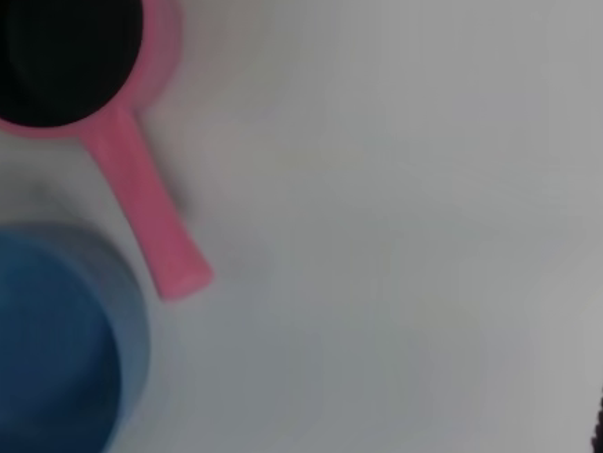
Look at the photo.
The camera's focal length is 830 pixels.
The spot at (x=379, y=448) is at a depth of thirty-seven centimetres.
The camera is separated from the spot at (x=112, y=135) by thirty-two centimetres.
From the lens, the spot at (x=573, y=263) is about thirty-five centimetres away.
